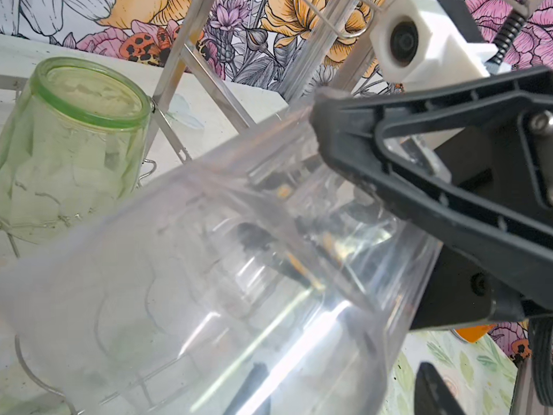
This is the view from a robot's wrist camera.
How far does pixel [120, 101] lie from the point of view of this shot (centimeters)? Round it. Return JSON.
Answer:
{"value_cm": 25}
Pixel [407, 73] is how far from the camera (centimeters)? Round it. Return JSON.
Answer:
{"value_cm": 16}
nearer the camera? pixel [21, 144] or pixel [224, 43]
Return JSON.
Answer:
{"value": "pixel [21, 144]"}
What's the distance from my viewpoint to pixel [411, 170] (centimeters)? Round it. Return JSON.
Answer:
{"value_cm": 8}
At what distance from the camera does pixel [130, 120] appear (centimeters)? Round it. Return JSON.
Answer:
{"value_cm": 24}
how far is pixel [224, 43] from pixel [120, 101] in real life
Give it in centimeters. Round it. Return JSON.
Answer:
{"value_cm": 51}
What's the camera depth reading for pixel [440, 386] (centimeters)? Round it. Return JSON.
Answer:
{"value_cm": 8}
